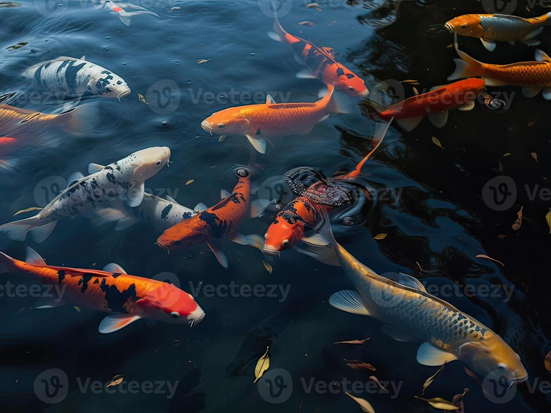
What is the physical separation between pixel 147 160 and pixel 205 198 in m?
0.77

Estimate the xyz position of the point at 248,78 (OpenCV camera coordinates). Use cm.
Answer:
(-40, -189, 630)

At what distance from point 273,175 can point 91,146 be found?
2246mm

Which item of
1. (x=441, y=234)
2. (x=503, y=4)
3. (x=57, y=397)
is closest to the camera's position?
(x=57, y=397)

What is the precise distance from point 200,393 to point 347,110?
3913mm

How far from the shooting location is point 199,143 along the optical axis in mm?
5124

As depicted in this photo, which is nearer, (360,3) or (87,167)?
(87,167)

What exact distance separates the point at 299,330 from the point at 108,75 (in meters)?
4.30

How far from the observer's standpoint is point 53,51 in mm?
6719

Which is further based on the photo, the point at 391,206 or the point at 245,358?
the point at 391,206

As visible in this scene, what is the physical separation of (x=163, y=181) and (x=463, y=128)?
12.1ft

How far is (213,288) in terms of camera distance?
3.74 metres

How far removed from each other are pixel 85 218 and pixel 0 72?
3673 mm

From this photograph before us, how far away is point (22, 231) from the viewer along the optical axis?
396 centimetres

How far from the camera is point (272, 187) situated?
14.9 feet

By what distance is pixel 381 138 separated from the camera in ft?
16.7

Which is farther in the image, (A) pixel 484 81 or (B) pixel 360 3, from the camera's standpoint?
(B) pixel 360 3

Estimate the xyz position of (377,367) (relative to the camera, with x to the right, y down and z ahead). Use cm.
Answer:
(78, 124, 335)

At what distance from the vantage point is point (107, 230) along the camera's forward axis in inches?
163

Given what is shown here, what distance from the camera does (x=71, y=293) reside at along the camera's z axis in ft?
11.4

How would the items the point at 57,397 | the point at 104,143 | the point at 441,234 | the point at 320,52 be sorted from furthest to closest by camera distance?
the point at 320,52
the point at 104,143
the point at 441,234
the point at 57,397

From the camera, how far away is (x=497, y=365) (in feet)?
10.5

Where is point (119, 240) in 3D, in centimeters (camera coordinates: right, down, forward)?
(-150, 33, 406)
